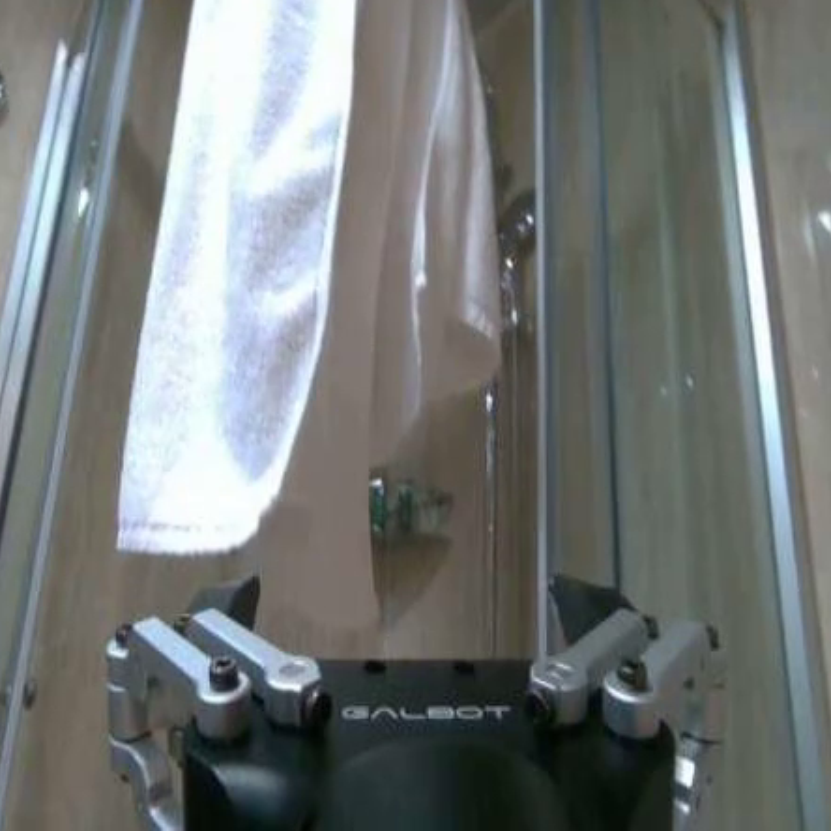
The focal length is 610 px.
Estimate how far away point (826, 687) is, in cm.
72.5
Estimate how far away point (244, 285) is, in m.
0.444
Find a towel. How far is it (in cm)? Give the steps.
Location: (403, 326)
Edge pixels: (158, 241), (496, 295)
Size in pixels = sqrt((496 - 158)**2 + (295 - 241)**2) = 342 px
Real size ~ 28.8 cm
Distance from the camera = focal length * real size / size in pixels = 610 * 28.8 / 342 = 51.4 cm
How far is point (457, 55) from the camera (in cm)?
61.6
